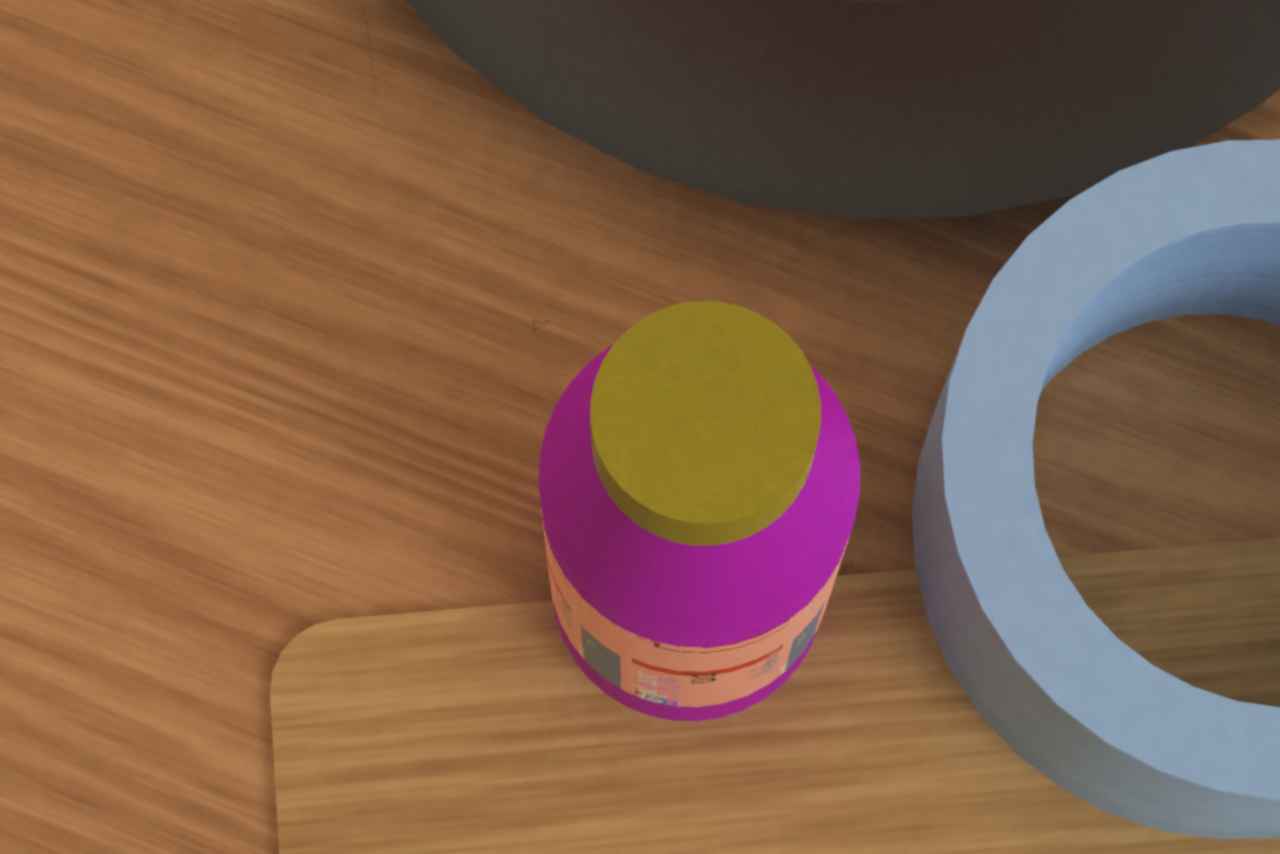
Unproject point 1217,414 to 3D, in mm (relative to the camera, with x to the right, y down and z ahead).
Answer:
(98, -2, 494)

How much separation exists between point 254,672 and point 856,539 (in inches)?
4.04

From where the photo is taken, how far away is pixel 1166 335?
49.8 centimetres

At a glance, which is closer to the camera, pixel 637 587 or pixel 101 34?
pixel 637 587

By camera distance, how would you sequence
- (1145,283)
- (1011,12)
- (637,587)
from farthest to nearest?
(1011,12) → (1145,283) → (637,587)

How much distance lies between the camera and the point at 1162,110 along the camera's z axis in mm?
490

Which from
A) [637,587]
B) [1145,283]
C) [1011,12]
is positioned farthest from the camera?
[1011,12]

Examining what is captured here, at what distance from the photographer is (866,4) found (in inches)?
20.02

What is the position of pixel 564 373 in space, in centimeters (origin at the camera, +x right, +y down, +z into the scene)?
(-1.3, -0.9, 49.5)

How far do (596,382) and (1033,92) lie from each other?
147mm

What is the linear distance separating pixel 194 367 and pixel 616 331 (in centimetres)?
7.2

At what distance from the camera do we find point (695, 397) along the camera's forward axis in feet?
1.24

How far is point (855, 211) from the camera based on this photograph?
484mm

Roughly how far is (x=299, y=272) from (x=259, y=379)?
0.02 metres

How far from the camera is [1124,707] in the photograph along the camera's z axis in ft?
1.41

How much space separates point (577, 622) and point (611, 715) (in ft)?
0.14

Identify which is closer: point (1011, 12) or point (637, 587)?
point (637, 587)

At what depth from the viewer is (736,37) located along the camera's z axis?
1.645 ft

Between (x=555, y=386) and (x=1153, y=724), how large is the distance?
12.2 centimetres

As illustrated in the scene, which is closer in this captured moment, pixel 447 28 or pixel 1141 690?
pixel 1141 690

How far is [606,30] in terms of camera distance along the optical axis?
19.61 inches

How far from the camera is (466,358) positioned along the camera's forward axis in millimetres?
496

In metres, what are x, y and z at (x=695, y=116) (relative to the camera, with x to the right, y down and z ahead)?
(0.009, -0.052, 0.491)
